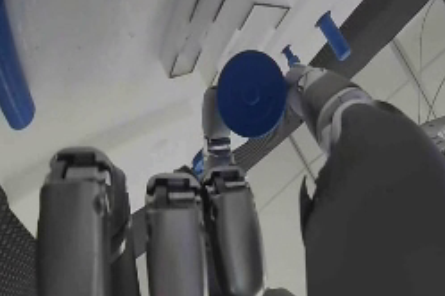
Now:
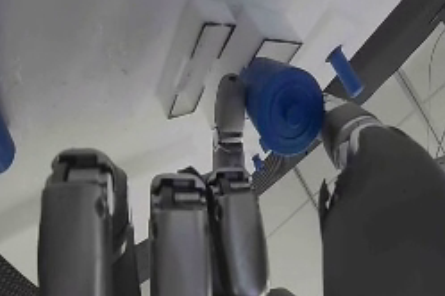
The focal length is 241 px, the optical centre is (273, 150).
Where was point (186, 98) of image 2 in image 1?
[185, 60]
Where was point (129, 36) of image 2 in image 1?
[136, 4]
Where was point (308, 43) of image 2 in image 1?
[296, 8]
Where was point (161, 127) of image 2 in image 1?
[163, 87]
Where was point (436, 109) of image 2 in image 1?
[430, 78]
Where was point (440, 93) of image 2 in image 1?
[435, 63]
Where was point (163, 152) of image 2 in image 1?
[164, 111]
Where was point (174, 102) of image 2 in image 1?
[174, 63]
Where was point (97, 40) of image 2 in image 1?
[108, 8]
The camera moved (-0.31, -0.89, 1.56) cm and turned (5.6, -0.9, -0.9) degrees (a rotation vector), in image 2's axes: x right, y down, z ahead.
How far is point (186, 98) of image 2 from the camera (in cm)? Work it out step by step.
In image 1: (185, 60)
Lens distortion: too large to triangulate
Estimated depth ~ 12.4 cm
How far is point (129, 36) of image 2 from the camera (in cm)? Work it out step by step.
In image 1: (136, 4)
Lens distortion: too large to triangulate
Estimated depth ~ 8.2 cm
